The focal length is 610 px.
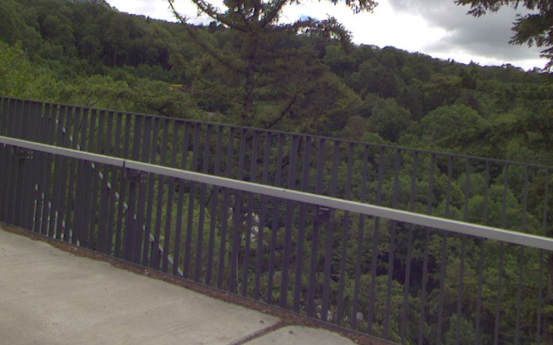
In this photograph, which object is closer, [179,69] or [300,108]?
[300,108]

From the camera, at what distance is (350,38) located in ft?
52.1

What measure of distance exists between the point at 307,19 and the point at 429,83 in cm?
359

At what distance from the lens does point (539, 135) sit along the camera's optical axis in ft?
34.0

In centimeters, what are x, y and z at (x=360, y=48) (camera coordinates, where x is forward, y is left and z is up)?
(1693, -238, 338)

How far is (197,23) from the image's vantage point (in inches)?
542

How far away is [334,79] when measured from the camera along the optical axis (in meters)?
16.3

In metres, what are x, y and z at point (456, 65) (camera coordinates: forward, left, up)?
(12.18, -3.65, 2.10)

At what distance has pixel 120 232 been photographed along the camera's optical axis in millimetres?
15040

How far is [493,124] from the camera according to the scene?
39.3 ft

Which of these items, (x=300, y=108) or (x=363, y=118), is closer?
(x=300, y=108)

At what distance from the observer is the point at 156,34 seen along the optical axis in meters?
15.6

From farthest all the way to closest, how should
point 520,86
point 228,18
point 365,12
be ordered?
point 365,12 → point 228,18 → point 520,86

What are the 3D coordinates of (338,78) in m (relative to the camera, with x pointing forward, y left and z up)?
(16.74, -1.72, 2.51)

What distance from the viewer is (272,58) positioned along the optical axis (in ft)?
48.4

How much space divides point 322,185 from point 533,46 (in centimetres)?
1074

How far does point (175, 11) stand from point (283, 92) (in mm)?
3403

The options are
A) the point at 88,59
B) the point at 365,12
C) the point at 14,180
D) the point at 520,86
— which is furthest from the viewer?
the point at 88,59

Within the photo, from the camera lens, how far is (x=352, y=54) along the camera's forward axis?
16.7 metres

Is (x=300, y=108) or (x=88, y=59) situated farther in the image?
(x=88, y=59)

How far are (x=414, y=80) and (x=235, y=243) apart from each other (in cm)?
560

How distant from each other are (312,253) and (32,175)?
902cm

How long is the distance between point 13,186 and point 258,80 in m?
9.03
